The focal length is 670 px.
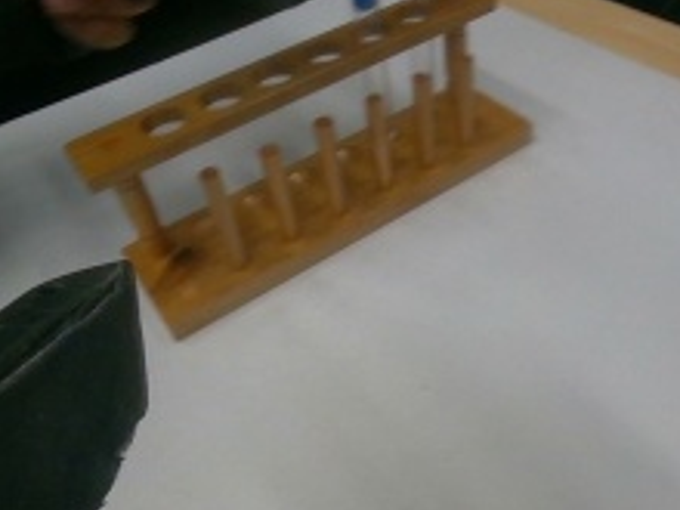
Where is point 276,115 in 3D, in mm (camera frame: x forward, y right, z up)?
(469, -42, 96)

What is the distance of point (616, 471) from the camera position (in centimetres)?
25.5

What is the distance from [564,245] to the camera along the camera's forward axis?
34.4 cm

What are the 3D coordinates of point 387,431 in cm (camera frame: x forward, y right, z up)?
(28.5, 2.1, -7.5)

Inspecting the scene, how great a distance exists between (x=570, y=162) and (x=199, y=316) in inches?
9.05

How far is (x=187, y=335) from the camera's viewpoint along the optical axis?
33.8 cm

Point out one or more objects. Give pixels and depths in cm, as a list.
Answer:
- wooden rack (319, 143): 33.2 cm

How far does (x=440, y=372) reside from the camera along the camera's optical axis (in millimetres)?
301

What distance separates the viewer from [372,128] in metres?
0.35

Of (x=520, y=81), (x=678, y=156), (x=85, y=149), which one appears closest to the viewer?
(x=85, y=149)

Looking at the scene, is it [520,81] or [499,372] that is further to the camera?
[520,81]

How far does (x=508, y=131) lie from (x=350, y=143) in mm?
95

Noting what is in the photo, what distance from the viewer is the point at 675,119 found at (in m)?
0.40

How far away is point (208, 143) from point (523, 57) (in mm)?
234

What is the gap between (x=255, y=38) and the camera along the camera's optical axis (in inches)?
22.03

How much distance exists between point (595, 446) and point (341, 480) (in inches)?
4.08

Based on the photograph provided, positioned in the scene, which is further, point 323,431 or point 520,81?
point 520,81

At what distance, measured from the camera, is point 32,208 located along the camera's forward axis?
43.4cm
